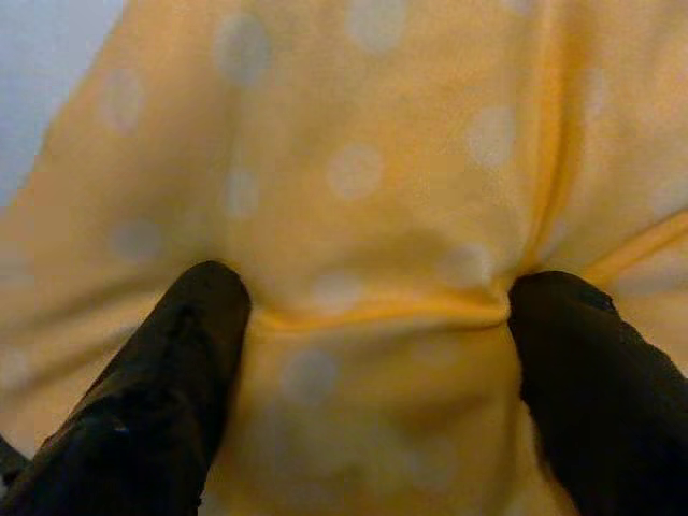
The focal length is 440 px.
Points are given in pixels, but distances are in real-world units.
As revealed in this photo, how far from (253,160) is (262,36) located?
0.072 ft

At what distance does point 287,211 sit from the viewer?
84 millimetres

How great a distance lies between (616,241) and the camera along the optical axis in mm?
88

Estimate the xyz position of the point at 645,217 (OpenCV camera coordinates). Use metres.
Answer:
(0.060, -0.007, 0.086)

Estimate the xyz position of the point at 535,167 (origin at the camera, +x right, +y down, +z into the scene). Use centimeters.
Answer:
(3.5, -1.6, 8.0)

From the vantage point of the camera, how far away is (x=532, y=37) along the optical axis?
7.5 centimetres

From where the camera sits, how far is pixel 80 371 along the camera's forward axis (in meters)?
0.10

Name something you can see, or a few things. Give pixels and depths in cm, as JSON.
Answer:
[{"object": "yellow blanket", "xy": [355, 269], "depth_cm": 8.5}]

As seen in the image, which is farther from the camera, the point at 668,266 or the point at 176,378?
the point at 668,266

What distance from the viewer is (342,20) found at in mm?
73

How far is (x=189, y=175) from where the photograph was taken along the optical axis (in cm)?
8.8

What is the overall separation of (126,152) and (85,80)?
1.5cm

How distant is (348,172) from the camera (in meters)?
0.08

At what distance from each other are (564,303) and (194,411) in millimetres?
68

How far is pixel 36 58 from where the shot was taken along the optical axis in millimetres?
85

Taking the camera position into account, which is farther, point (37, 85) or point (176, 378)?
point (37, 85)

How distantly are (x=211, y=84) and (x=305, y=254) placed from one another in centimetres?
3.6
